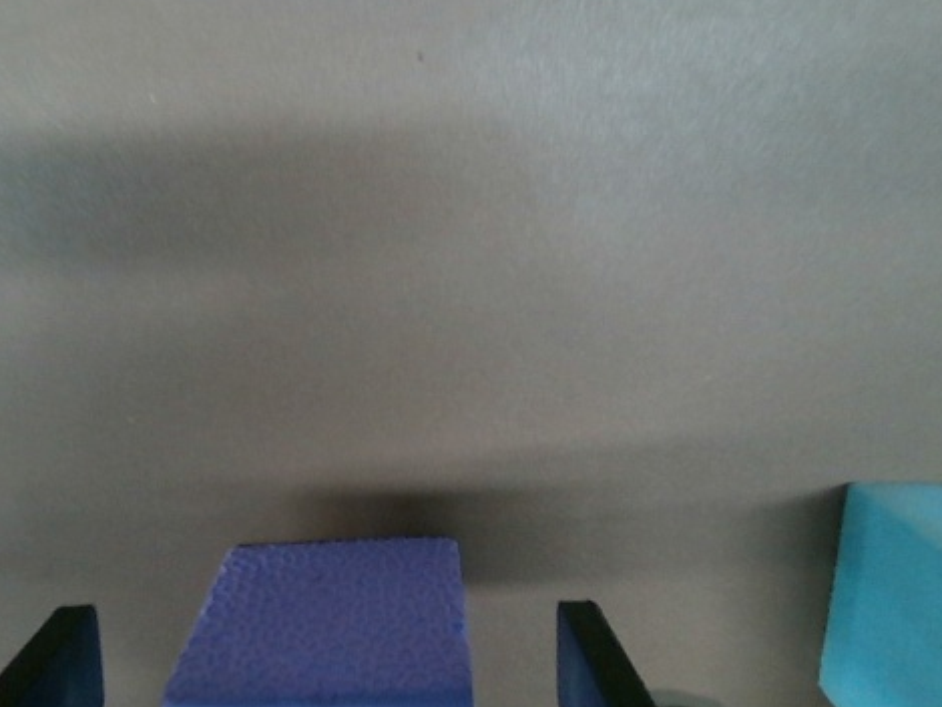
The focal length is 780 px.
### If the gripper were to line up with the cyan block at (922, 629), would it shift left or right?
right

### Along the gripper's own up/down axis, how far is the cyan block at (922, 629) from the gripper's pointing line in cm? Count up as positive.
-0.3

